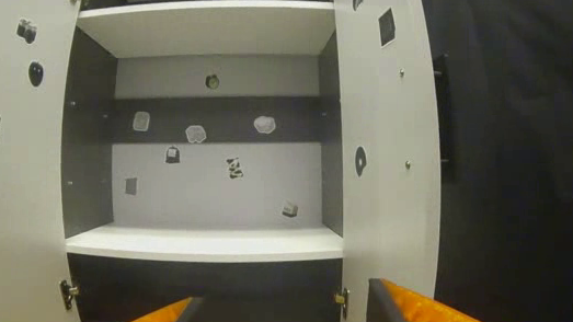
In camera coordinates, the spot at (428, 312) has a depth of 4.5 inches.
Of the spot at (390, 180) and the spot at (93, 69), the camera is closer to the spot at (390, 180).
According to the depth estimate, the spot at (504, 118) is 40.1 inches from the camera.
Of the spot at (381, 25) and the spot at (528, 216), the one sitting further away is the spot at (528, 216).
